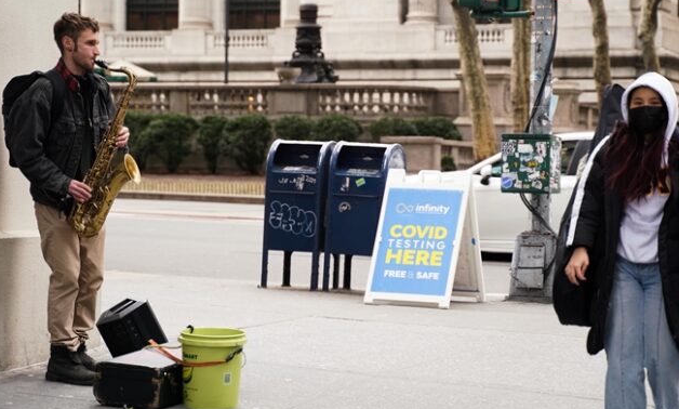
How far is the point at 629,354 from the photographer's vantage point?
5.98 m

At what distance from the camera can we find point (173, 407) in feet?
23.1

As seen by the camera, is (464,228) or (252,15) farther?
(252,15)

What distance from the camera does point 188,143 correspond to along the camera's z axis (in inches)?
1565

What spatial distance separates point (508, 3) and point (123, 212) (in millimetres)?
15107

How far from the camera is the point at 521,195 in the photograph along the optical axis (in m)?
12.4

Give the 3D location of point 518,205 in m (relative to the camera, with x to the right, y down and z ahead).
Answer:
(2.27, 0.01, 16.20)

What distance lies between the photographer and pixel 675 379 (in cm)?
599

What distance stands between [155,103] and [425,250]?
31502 millimetres

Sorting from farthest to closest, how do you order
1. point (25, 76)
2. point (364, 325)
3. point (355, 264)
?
point (355, 264) > point (364, 325) > point (25, 76)

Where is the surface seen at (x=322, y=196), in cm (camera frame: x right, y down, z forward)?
(-17, -8, 1268)

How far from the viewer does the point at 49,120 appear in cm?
734

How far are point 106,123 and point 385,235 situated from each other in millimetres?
4997

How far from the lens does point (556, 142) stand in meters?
12.6

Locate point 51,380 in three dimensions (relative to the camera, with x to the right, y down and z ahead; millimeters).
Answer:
(-1712, 1044, 7599)

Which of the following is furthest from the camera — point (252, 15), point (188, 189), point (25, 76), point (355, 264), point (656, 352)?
point (252, 15)

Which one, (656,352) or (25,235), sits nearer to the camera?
(656,352)

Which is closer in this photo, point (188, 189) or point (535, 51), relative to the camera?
point (535, 51)

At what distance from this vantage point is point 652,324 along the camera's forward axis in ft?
19.5

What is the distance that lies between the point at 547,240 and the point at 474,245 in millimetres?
757

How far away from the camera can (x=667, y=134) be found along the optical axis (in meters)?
5.90

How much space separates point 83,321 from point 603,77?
26376 mm

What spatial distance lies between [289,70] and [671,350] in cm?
4016
